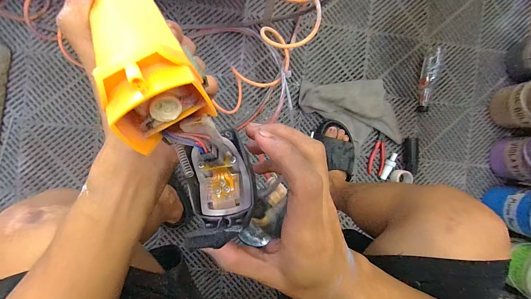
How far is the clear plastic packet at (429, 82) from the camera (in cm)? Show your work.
Opposite edges: (436, 46), (422, 112)
True size across the line of sight ≈ 22.1 cm
Size in pixels = √((436 - 422)² + (112 - 46)²) = 67 px
Focal length ≈ 250 px
Depth = focal length × true size / size in pixels = 250 × 22.1 / 67 = 82.5 cm
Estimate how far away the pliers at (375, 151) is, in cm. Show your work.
Opposite edges: (384, 135), (370, 174)
True size across the line of sight ≈ 13.4 cm
Size in pixels = √((384 - 370)² + (174 - 135)²) = 41 px
Depth = focal length × true size / size in pixels = 250 × 13.4 / 41 = 81.7 cm
